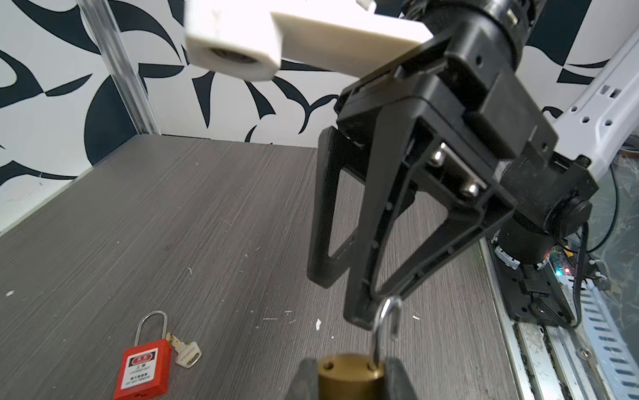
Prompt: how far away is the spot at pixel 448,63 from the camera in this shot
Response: It's about 9.4 cm away.

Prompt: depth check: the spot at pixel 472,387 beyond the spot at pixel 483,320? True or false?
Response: false

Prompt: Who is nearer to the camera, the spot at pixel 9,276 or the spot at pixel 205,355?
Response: That would be the spot at pixel 205,355.

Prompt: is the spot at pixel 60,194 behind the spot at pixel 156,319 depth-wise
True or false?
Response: true

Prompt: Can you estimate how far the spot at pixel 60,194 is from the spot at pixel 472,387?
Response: About 69.5 cm, straight-line.

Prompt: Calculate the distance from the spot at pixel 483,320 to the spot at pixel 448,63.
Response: My estimate is 32.3 cm.

